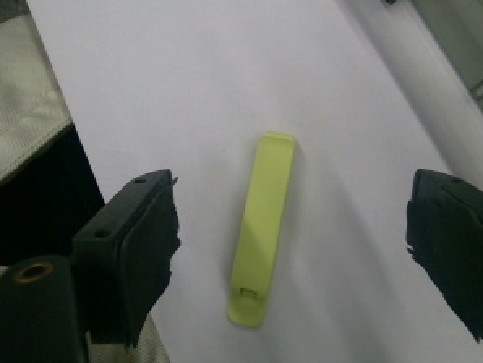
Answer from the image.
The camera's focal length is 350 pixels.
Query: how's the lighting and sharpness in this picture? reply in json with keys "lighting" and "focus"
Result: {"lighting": "dim", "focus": "slightly soft"}
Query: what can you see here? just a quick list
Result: yellow-green clip, black gripper fingers, pale fabric at the left edge
Query: Looking at this picture, how long is the yellow-green clip @ (263, 226), in millimeters? A rough figure will do.
Result: 67
Query: For my lab report, what is the width of the yellow-green clip @ (263, 226), in millimeters? A rough figure will do.
Result: 13
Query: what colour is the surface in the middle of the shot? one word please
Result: white
Query: Need depth of the yellow-green clip @ (263, 226) from the camera. [millimeters] A rough figure will do.
Result: 117
